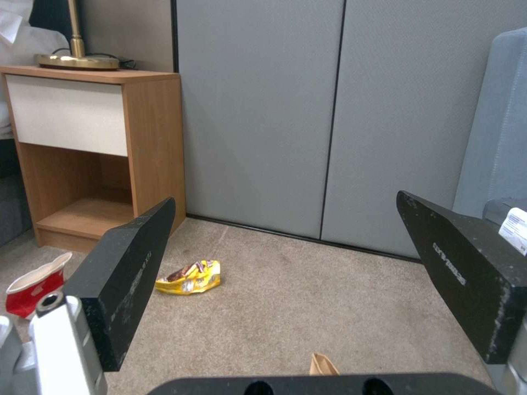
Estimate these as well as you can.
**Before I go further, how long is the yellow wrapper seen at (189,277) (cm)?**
16.3 cm

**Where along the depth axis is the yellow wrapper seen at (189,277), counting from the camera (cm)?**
74.0 cm

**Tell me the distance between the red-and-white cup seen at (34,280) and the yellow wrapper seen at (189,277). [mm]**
366 mm

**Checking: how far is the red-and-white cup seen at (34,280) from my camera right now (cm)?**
64.2 cm

